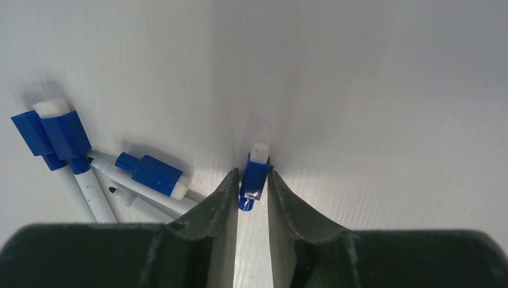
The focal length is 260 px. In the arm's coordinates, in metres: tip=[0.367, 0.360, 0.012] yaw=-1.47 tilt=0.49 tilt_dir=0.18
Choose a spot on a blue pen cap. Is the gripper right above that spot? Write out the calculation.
Blue pen cap: pixel (27, 120)
Where the gripper would land: (253, 173)
Error right in the picture ≈ -0.116 m
Error up in the picture ≈ 0.034 m
Picture right, in the arm's axes = (cos(yaw), sin(yaw)) = (cos(-1.47), sin(-1.47)) = (0.101, -0.995)
Picture up, in the arm's axes = (-sin(yaw), cos(yaw)) = (0.995, 0.101)
Move = error right × picture right + error up × picture up = -0.116 × (0.101, -0.995) + 0.034 × (0.995, 0.101) = (0.022, 0.119) m
New position = tip + move = (0.367, 0.360) + (0.022, 0.119) = (0.389, 0.479) m
Distance to move = √(0.022² + 0.119²) = 0.121 m
Lined up (within 0.02 m)? 0.121 ≥ 0.02, so no
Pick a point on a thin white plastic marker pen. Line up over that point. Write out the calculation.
Thin white plastic marker pen: pixel (60, 121)
Where the gripper would land: (253, 173)
Error right in the picture ≈ -0.099 m
Error up in the picture ≈ 0.033 m
Picture right, in the arm's axes = (cos(yaw), sin(yaw)) = (cos(-1.47), sin(-1.47)) = (0.101, -0.995)
Picture up, in the arm's axes = (-sin(yaw), cos(yaw)) = (0.995, 0.101)
Move = error right × picture right + error up × picture up = -0.099 × (0.101, -0.995) + 0.033 × (0.995, 0.101) = (0.023, 0.102) m
New position = tip + move = (0.367, 0.360) + (0.023, 0.102) = (0.390, 0.462) m
Distance to move = √(0.023² + 0.102²) = 0.105 m
Lined up already (within 0.02 m)? 0.105 ≥ 0.02, so no
